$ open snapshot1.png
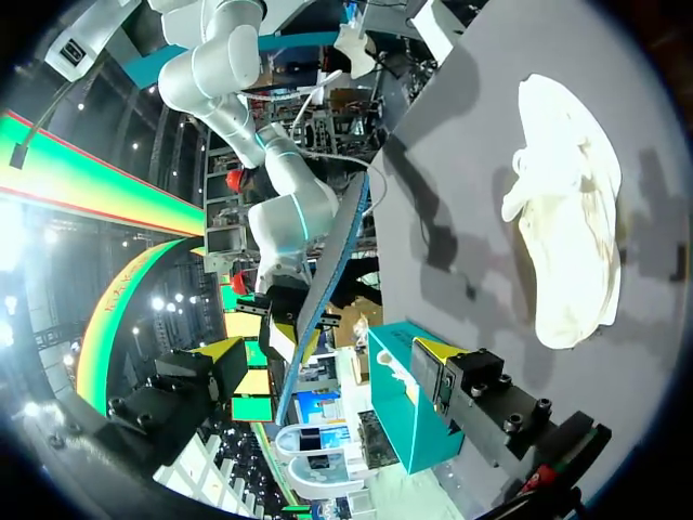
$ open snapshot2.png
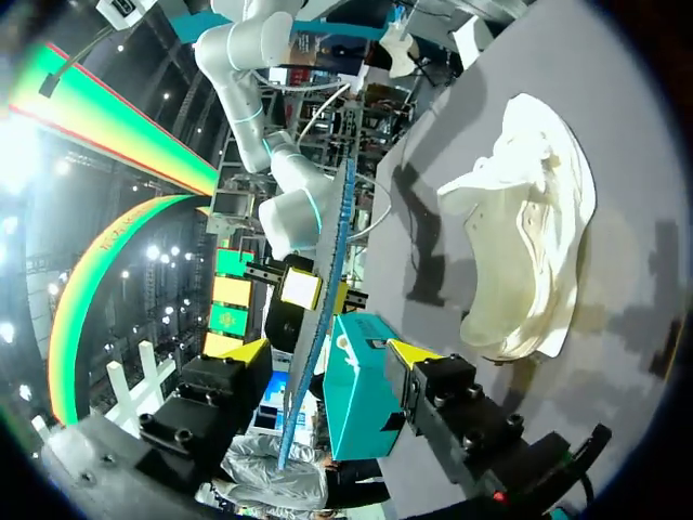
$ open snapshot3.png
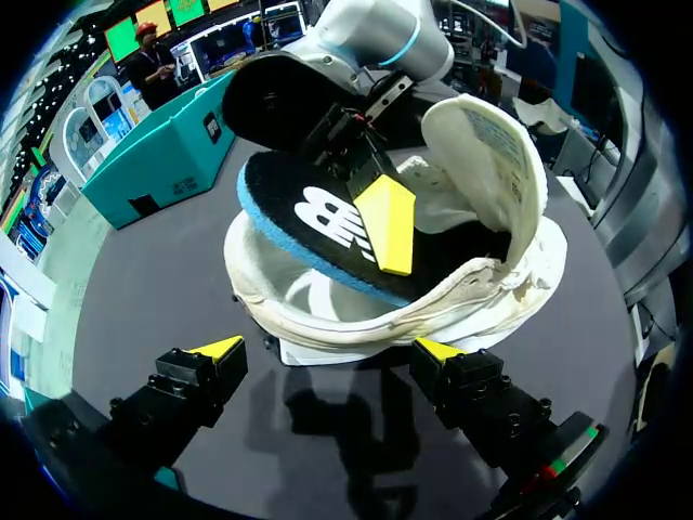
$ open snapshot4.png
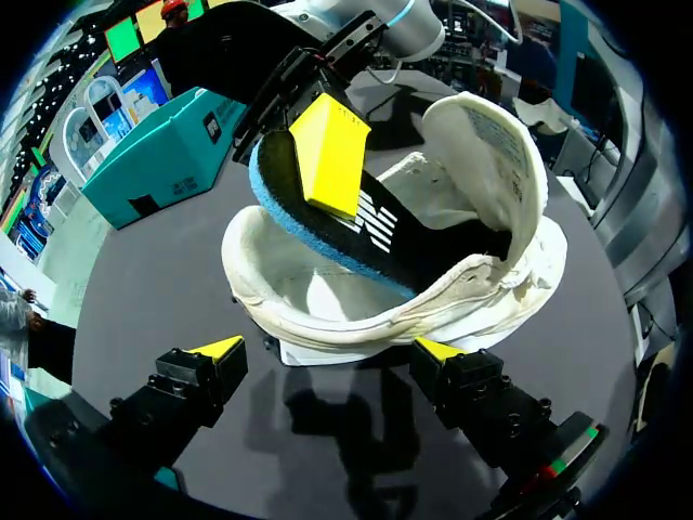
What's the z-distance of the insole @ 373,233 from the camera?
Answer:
0.08 metres or so.
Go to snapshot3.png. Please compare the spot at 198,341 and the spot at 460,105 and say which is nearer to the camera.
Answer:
That's the spot at 460,105.
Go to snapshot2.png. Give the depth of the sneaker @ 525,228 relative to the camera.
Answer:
Roughly 0.12 metres from the viewpoint.
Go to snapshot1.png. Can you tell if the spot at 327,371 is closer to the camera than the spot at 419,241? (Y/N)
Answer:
N
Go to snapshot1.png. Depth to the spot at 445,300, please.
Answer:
0.48 metres from the camera.
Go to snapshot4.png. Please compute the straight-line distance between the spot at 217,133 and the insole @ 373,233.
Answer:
They're about 0.41 metres apart.
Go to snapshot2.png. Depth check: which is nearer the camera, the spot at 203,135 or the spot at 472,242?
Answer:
The spot at 472,242 sits closer.
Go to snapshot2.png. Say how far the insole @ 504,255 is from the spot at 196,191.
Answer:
roughly 6.34 metres
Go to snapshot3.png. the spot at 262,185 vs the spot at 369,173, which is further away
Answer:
The spot at 369,173 is farther.
